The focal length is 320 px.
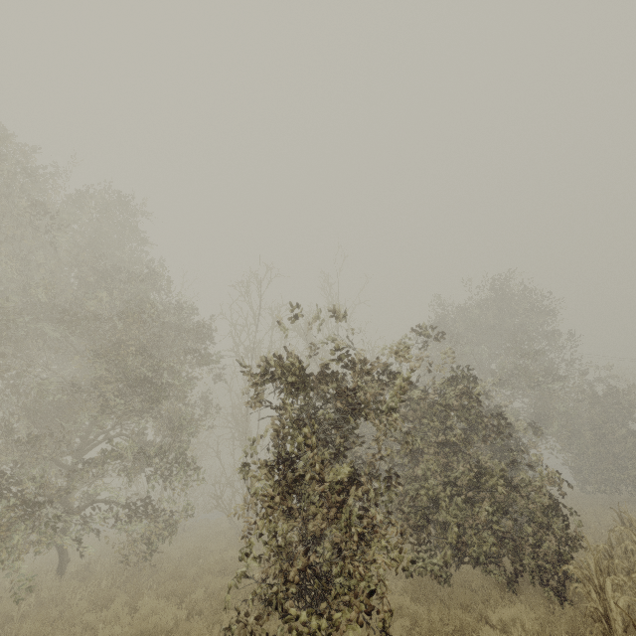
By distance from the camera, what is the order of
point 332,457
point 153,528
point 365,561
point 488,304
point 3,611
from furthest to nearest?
point 488,304 → point 153,528 → point 3,611 → point 332,457 → point 365,561

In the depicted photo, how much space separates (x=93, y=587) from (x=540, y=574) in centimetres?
1164

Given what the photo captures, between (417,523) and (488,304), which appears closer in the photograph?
(417,523)

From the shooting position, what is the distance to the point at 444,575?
7066 millimetres

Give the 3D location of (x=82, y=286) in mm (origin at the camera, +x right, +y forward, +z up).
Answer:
(-8967, 12133, 1194)

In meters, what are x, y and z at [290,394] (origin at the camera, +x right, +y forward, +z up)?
(-0.40, 4.66, -1.11)

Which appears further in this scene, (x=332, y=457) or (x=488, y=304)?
(x=488, y=304)

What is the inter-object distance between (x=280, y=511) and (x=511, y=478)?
240 inches

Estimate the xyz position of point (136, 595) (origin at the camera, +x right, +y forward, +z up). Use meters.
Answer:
(-4.70, 8.23, -7.19)

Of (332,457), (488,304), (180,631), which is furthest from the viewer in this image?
(488,304)

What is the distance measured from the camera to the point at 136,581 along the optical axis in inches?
352

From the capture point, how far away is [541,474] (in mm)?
7473

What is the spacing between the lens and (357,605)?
3830 millimetres

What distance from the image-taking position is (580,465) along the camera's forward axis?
20.3 m

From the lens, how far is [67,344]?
1284cm

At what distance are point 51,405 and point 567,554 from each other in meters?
15.9

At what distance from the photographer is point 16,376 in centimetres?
1123

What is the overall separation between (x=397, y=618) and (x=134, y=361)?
9.53 meters

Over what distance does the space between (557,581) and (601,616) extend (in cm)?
238

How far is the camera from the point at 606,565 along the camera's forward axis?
5.47 m

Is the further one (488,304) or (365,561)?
(488,304)

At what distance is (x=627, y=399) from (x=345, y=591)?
21904 millimetres

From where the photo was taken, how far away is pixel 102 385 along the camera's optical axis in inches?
381
